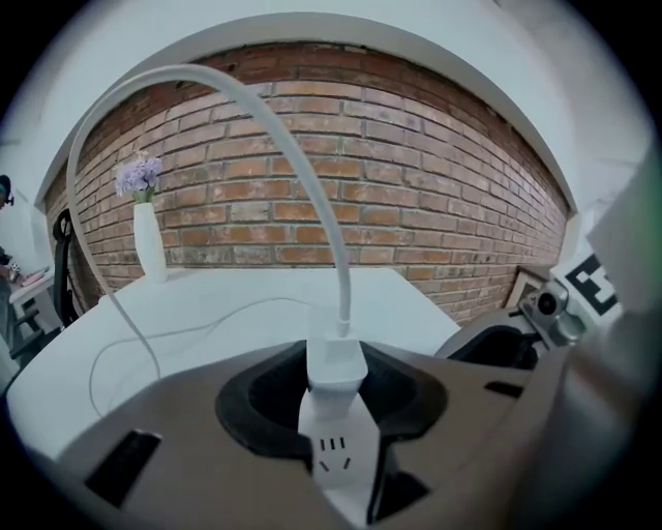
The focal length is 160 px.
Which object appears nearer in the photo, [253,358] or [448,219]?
[253,358]

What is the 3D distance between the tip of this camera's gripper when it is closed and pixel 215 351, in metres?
0.186

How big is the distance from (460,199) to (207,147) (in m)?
0.813

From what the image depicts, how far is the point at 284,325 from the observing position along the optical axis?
0.231 meters

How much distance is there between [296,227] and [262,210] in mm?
102

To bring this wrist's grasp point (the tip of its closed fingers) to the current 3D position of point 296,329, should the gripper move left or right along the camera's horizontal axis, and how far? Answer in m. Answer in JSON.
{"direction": "left", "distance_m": 0.061}

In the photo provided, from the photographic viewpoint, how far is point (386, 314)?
0.265 meters

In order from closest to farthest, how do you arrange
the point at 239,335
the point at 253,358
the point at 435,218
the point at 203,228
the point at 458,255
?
1. the point at 253,358
2. the point at 239,335
3. the point at 203,228
4. the point at 435,218
5. the point at 458,255

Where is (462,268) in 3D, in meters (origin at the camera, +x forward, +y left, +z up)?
(0.531, -0.541, -0.015)

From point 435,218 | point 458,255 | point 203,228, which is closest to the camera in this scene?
point 203,228

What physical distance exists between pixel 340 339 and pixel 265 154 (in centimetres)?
44.7

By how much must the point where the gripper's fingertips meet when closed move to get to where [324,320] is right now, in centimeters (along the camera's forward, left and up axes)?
(-0.9, 1.3, 1.6)

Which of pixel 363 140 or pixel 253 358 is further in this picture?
pixel 363 140

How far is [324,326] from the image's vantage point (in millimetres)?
98

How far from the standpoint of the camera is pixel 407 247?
469 mm

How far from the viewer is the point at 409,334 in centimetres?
21.6

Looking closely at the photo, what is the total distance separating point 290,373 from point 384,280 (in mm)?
356

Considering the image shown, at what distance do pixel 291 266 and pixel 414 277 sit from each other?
41.5 cm

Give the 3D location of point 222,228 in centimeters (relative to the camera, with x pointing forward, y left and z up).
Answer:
(38.5, 30.6, 10.4)

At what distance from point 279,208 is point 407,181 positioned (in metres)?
0.369

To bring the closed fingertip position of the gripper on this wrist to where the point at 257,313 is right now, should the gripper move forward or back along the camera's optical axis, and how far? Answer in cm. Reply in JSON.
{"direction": "forward", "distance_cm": 14.3}

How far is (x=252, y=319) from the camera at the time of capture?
23.7 centimetres

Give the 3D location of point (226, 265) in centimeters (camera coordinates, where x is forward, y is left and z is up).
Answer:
(42.1, 31.8, -0.1)

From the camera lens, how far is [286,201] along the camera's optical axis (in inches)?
15.12

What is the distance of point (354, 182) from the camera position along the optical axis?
387 millimetres

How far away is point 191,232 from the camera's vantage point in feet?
1.226

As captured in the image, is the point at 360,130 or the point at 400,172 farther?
the point at 400,172
